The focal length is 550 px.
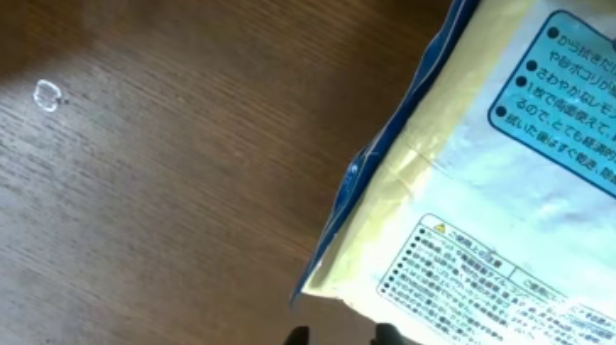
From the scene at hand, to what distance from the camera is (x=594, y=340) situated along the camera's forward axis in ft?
0.48

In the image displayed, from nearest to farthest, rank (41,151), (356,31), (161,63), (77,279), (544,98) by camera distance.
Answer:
(544,98), (356,31), (161,63), (41,151), (77,279)

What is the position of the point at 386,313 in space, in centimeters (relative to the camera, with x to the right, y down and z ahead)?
(2.4, 4.3, 16.7)

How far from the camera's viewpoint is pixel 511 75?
0.428 ft

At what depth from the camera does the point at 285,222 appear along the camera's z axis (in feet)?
0.68

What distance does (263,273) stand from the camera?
0.716 feet

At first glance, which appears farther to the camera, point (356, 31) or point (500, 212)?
point (356, 31)

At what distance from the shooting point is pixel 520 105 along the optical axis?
0.431ft

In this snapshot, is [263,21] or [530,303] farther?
[263,21]

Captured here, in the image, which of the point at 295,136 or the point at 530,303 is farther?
the point at 295,136

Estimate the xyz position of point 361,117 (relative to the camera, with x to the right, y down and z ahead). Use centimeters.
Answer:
(1.8, -1.8, 18.2)

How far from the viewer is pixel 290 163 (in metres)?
0.20

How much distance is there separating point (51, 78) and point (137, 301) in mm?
99

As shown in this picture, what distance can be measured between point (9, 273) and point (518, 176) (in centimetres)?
22.7

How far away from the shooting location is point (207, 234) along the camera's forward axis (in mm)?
218

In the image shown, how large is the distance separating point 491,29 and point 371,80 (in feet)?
0.17

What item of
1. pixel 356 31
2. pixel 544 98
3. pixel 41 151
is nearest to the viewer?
pixel 544 98

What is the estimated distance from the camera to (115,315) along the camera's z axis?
0.25 meters

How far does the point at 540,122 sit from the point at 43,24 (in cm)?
17.2

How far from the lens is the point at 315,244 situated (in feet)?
0.68

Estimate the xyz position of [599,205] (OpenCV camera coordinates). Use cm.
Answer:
(7.3, 0.8, 13.3)

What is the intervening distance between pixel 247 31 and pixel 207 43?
0.01 metres

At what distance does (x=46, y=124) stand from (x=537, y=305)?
0.613 ft
